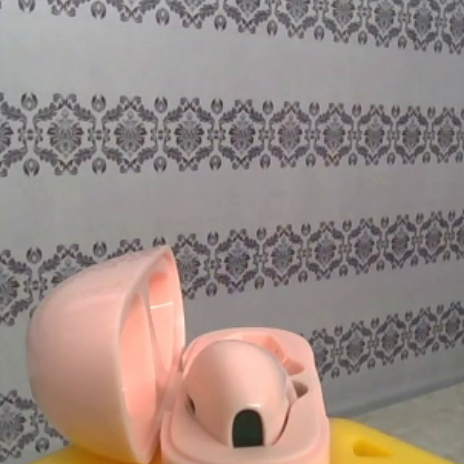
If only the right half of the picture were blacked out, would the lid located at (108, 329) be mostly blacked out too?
no
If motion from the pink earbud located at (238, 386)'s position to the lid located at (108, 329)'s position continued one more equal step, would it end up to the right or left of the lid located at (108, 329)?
left
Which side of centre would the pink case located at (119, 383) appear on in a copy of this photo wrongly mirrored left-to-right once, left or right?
right
